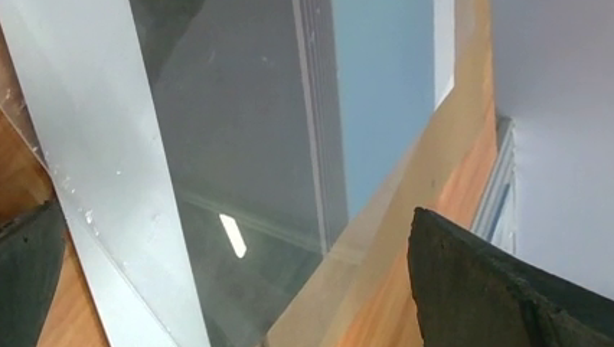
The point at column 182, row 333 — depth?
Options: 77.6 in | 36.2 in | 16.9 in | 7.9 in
7.9 in
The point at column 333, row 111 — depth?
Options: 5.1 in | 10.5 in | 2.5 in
10.5 in
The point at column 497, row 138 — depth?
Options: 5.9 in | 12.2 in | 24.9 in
24.9 in
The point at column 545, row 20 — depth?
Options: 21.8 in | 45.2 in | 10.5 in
21.8 in
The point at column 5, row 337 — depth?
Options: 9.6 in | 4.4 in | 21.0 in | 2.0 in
4.4 in
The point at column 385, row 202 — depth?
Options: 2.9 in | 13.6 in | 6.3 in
13.6 in
